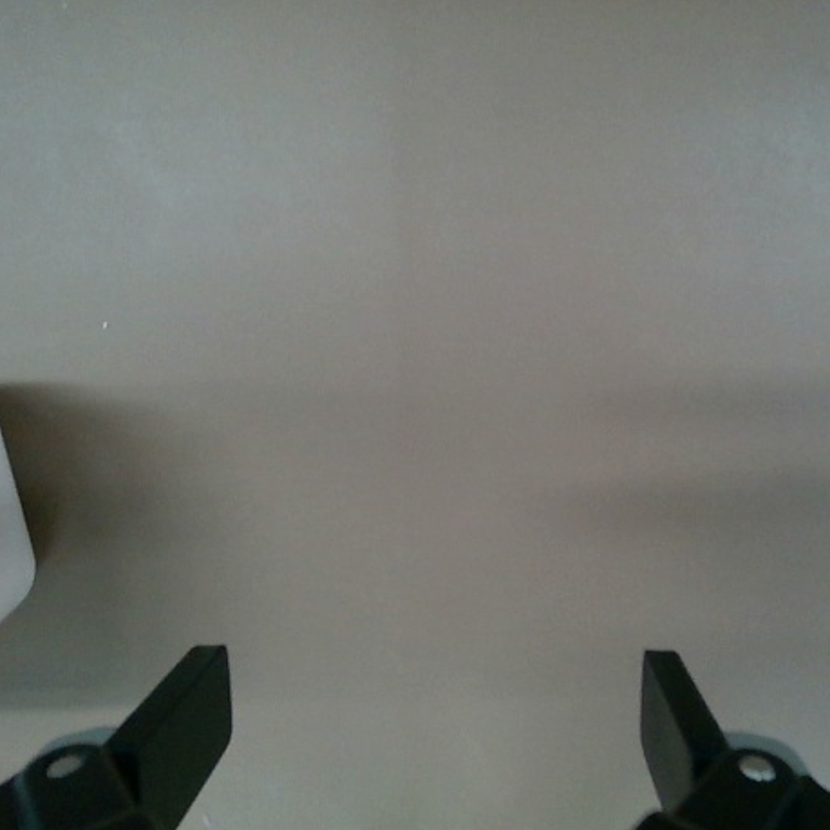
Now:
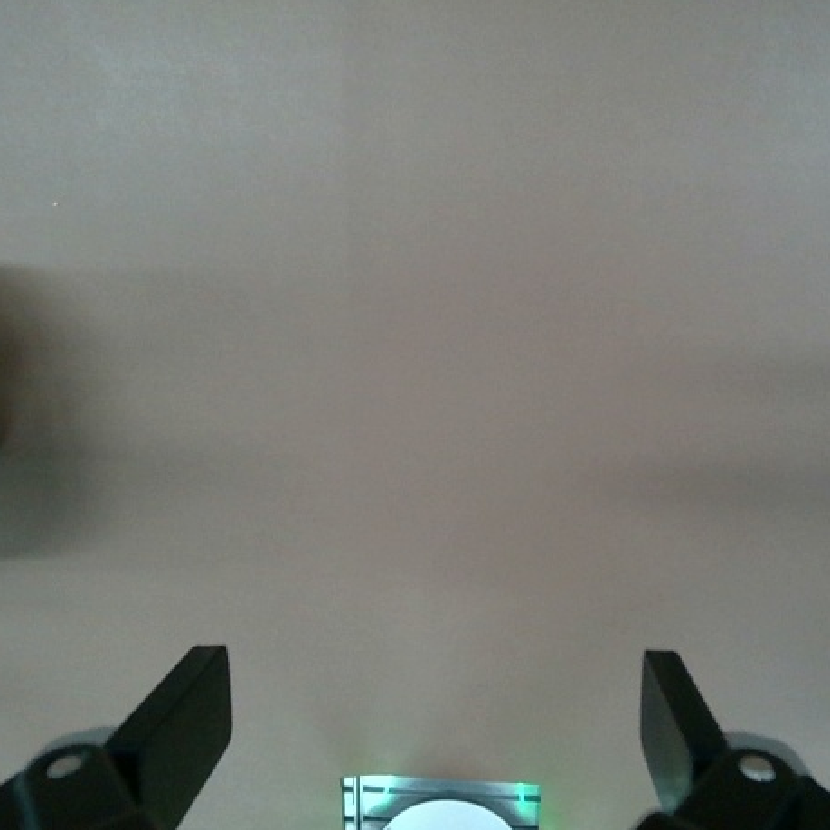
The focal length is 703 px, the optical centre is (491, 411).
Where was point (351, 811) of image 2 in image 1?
out of view
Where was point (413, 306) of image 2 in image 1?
[463, 408]
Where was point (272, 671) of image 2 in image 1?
[322, 781]
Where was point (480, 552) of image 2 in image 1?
[533, 645]
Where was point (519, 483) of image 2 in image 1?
[571, 575]
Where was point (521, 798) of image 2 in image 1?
out of view
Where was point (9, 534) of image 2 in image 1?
[49, 655]
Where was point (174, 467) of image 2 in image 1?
[223, 578]
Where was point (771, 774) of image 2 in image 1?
on the gripper
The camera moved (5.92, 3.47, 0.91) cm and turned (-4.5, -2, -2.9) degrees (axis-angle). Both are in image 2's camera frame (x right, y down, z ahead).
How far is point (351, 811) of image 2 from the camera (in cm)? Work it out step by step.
Match in image 1: out of view, so can't triangulate
Estimated depth ≈ 69.9 cm
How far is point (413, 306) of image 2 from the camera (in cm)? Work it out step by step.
Match in image 1: (463, 408)
Lens distortion: small
Corrected for the turn = (463, 408) rotated by (4.5, 2, 2.9) degrees = (489, 352)
Parallax in x = 489 - 413 = 76 px
Pixels from centre = 489 - 491 = -2 px
Depth = (focal length * move right - pixels from centre * move ahead) / parallax = (703 * 5.92 - (-2) * 0.91) / 76 = (4161.76 - (-1.82)) / 76 = 4163.58 / 76 = 54.8 cm
